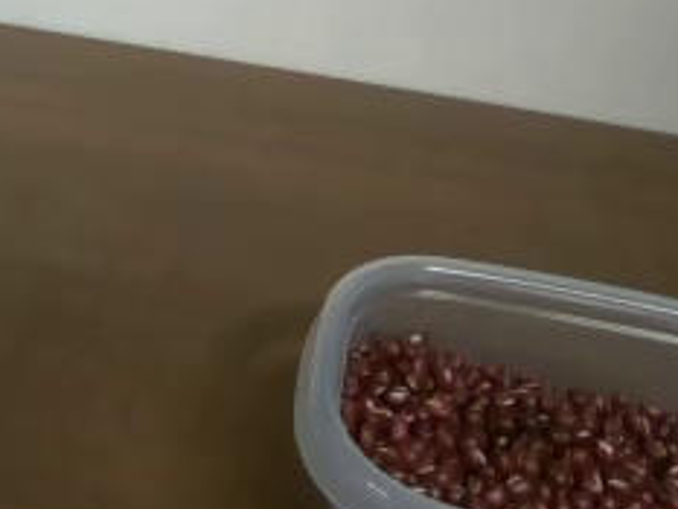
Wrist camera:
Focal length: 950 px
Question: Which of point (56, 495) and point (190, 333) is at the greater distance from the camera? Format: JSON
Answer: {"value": "point (190, 333)"}

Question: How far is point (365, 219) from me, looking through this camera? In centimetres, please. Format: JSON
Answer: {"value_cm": 47.8}

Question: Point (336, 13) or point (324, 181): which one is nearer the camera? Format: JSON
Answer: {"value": "point (324, 181)"}

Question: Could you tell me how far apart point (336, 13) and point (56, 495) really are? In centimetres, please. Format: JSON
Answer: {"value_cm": 38.6}

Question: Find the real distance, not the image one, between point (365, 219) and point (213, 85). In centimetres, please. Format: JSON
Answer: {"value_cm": 16.5}

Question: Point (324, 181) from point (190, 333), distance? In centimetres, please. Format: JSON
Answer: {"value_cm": 14.8}

